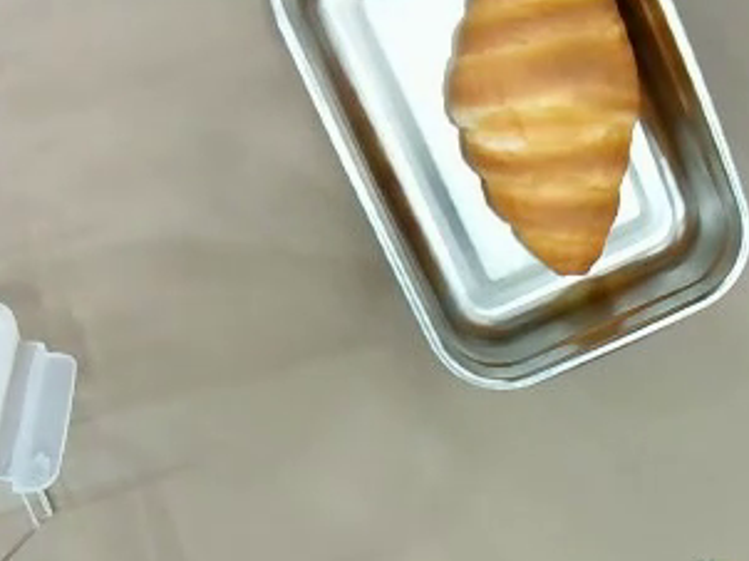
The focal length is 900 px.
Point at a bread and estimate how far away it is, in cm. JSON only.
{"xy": [544, 88], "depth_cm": 31.1}
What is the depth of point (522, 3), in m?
0.310
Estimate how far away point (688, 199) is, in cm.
35.2
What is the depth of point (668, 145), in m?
0.345
